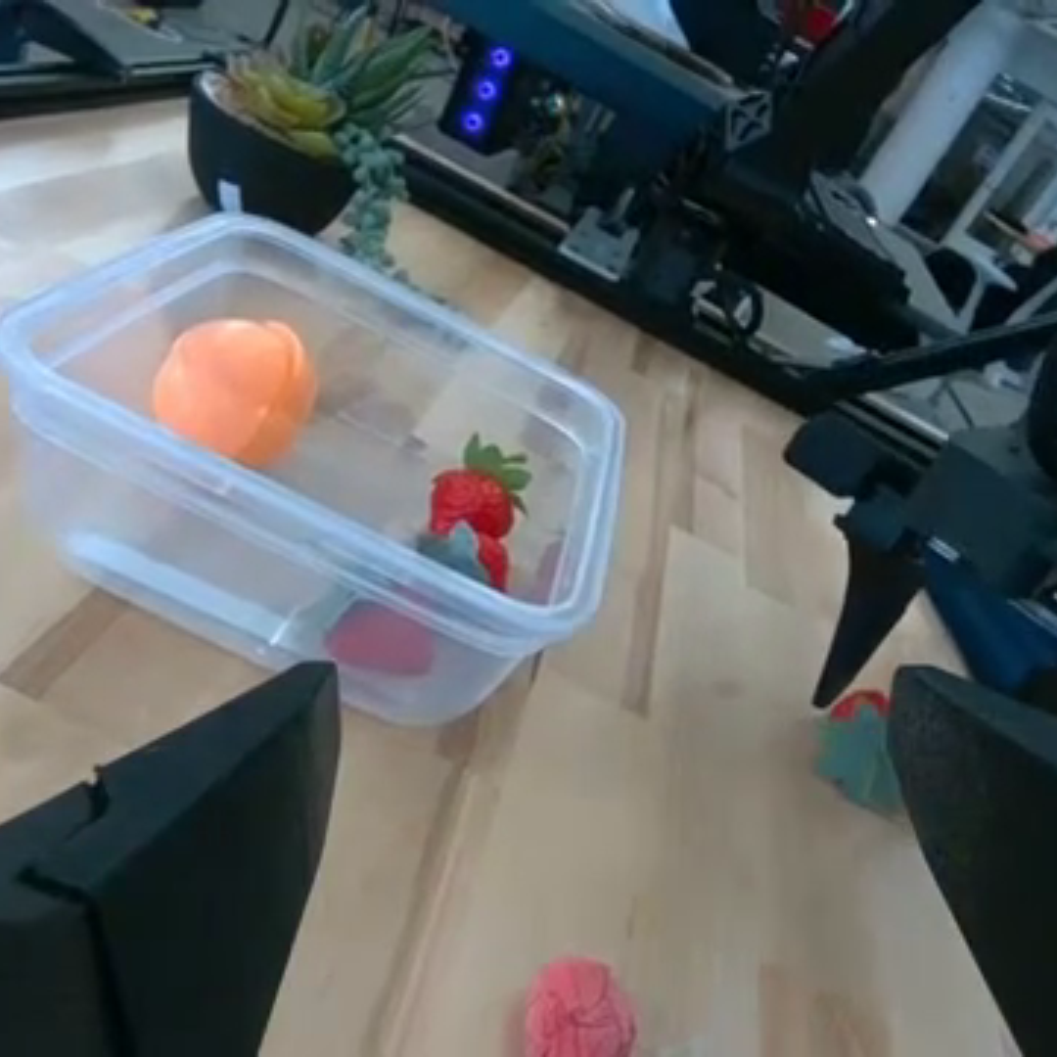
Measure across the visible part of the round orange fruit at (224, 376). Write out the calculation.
Physical size ≈ 5.1 cm
Endpoints: (168, 351), (310, 415)
Size in the image = √((310 − 168)² + (415 − 351)²) = 156 px
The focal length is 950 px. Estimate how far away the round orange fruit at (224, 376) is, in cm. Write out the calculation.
Depth = focal length × physical size / size in the image = 950 × 5.1 / 156 = 31.1 cm
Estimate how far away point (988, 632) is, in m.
0.507
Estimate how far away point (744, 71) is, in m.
1.049
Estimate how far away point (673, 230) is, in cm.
70.0
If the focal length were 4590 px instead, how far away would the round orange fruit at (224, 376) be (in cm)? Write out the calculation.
Depth = focal length × physical size / size in the image = 4590 × 5.1 / 156 = 150.1 cm
